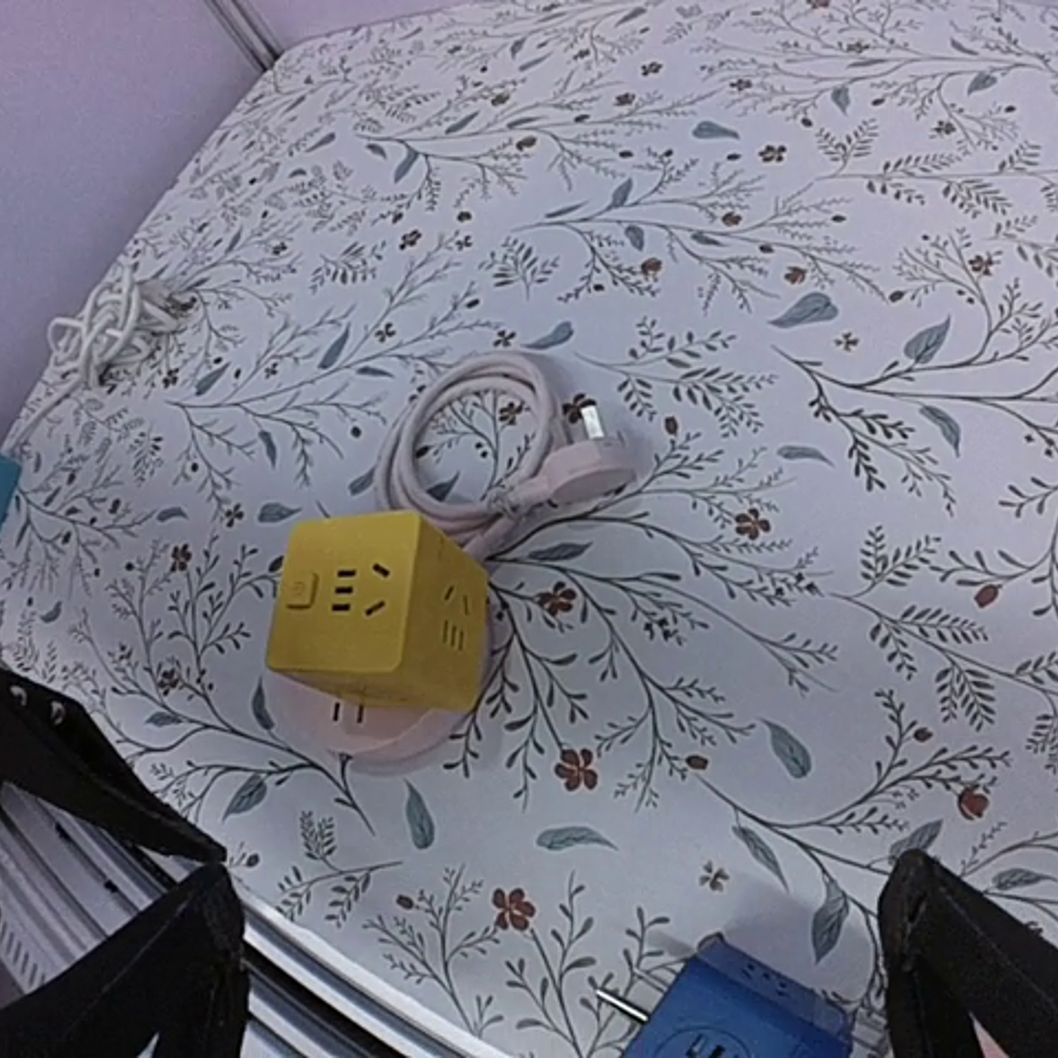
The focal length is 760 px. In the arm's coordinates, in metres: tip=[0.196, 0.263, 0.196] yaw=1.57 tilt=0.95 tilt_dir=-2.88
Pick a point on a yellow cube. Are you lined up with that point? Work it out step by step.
Yellow cube: at (384, 605)
Going straight down, the gripper lands at: (738, 881)
Offset right in the picture ≈ -0.096 m
Offset up in the picture ≈ 0.094 m
Picture right, in the arm's axes = (cos(yaw), sin(yaw)) = (cos(1.57), sin(1.57)) = (0.001, 1.000)
Picture up, in the arm's axes = (-sin(yaw), cos(yaw)) = (-1.000, 0.001)
Move = offset right × picture right + offset up × picture up = -0.096 × (0.001, 1.000) + 0.094 × (-1.000, 0.001) = (-0.094, -0.096) m
New position = tip + move = (0.196, 0.263) + (-0.094, -0.096) = (0.102, 0.167) m
Distance to move = √((-0.094)² + (-0.096)²) = 0.134 m
Lined up (within 0.02 m)? 0.134 ≥ 0.02, so no
